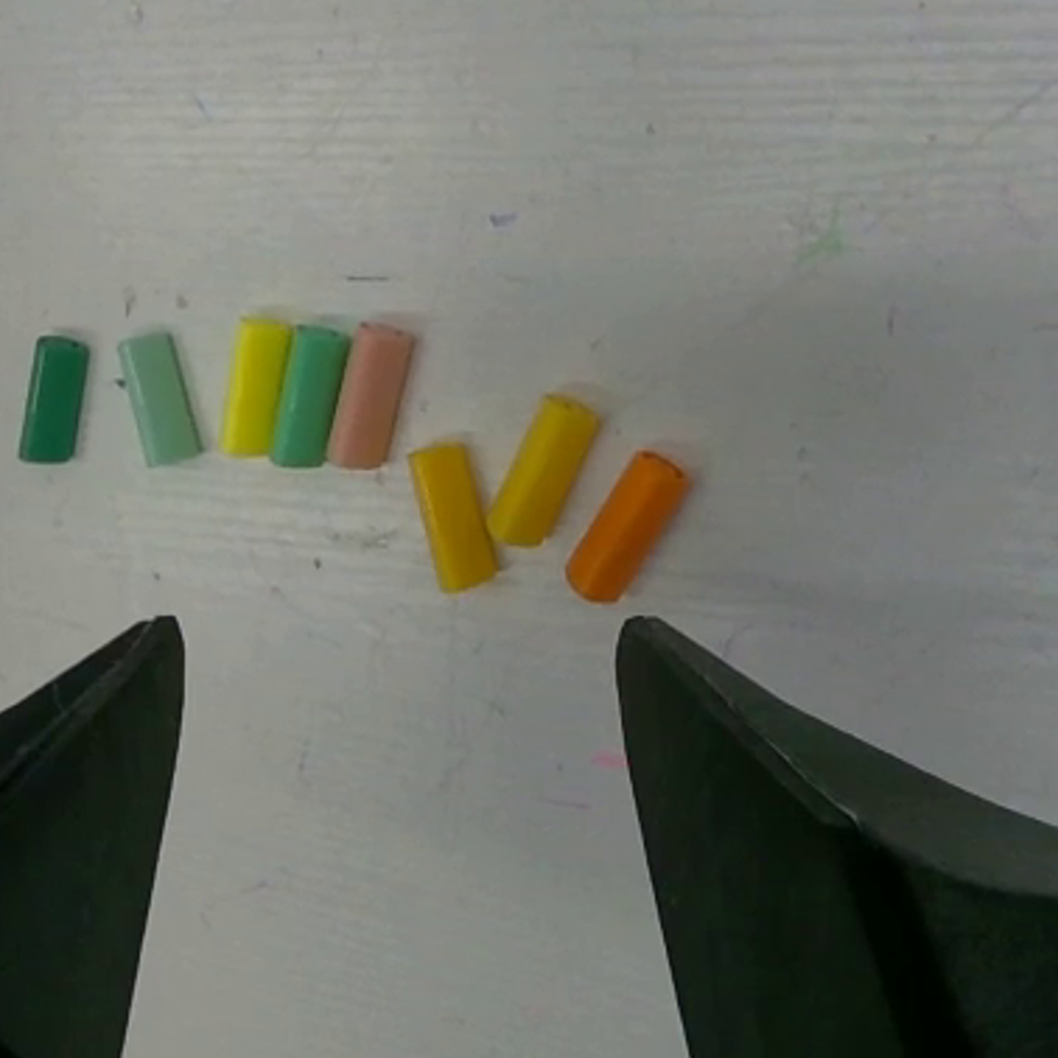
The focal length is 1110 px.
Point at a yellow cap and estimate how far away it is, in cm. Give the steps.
Pixel: (549, 457)
Edges: (511, 543), (576, 401)
Size in the image = sqrt((576 - 511)^2 + (543 - 401)^2) = 156 px
Real size: about 3.2 cm
Distance from the camera = focal length * real size / size in the image = 1110 * 3.2 / 156 = 22.8 cm
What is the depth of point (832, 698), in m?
0.215
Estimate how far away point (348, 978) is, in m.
0.275
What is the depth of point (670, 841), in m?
0.119
